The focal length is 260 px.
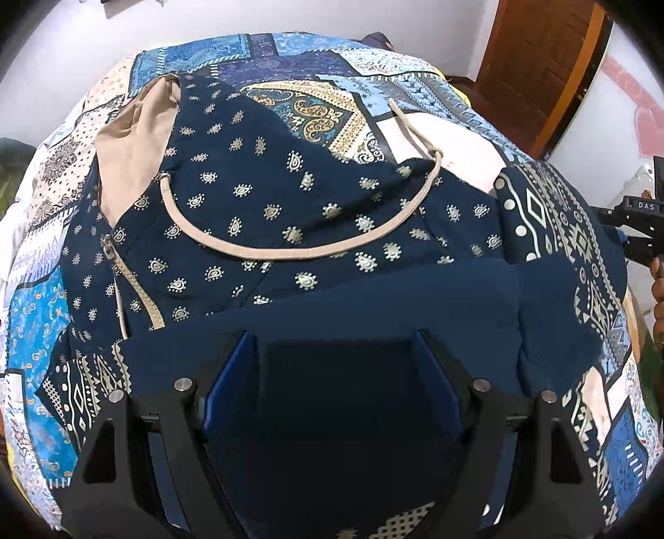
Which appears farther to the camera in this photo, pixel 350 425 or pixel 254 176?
pixel 254 176

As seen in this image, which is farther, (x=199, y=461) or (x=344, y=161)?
(x=344, y=161)

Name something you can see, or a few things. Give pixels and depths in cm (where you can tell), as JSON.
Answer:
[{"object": "navy dress", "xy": [290, 199], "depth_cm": 13.6}, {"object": "blue patchwork bedspread", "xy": [41, 331]}]

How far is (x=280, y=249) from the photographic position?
13.4cm

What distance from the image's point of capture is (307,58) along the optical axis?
0.29m

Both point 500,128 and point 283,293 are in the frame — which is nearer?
point 283,293

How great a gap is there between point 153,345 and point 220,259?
6.4 centimetres

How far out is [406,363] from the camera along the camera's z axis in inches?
4.30

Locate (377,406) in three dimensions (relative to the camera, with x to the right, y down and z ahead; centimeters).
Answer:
(2.0, 6.2, 10.1)

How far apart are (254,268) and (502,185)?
173 millimetres

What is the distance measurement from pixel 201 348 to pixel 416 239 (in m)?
0.13

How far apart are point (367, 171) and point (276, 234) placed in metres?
0.06

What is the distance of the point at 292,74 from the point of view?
0.24 meters

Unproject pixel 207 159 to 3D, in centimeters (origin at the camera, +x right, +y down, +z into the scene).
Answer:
(-8.4, -7.3, 14.6)

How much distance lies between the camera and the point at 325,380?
0.352ft

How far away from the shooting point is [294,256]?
0.439ft

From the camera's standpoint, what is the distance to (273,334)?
0.377 feet

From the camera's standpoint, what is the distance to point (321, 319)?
0.12 metres
